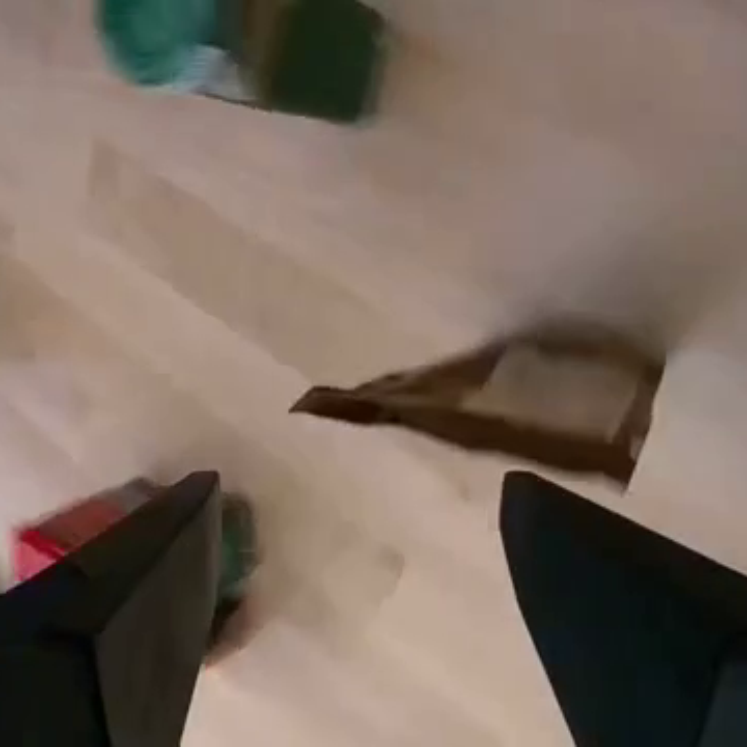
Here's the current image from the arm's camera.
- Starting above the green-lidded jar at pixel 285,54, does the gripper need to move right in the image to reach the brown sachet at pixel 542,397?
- Yes
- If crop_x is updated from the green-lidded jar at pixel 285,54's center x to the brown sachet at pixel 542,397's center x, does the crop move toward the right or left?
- Right
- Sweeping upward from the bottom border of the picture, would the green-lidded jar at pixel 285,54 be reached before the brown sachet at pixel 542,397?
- No
